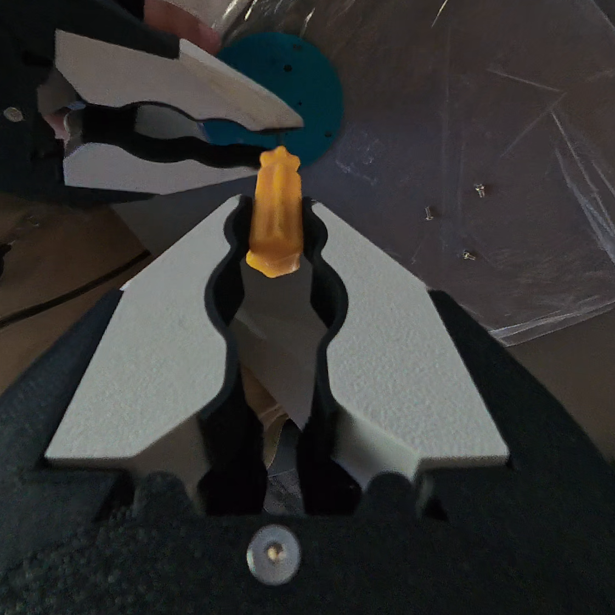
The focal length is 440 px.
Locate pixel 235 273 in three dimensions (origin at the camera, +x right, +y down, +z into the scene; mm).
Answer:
(-17, -10, 102)

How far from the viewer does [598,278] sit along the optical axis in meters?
0.285

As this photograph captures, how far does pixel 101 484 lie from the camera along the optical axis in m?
0.063

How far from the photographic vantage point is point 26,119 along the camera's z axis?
0.148 meters

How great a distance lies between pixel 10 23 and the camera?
12.4 cm

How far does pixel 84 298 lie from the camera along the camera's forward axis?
319 mm

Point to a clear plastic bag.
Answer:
(526, 64)

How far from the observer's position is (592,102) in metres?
0.215

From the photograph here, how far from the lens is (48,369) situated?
3.02 inches

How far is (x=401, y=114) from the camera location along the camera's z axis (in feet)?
0.764
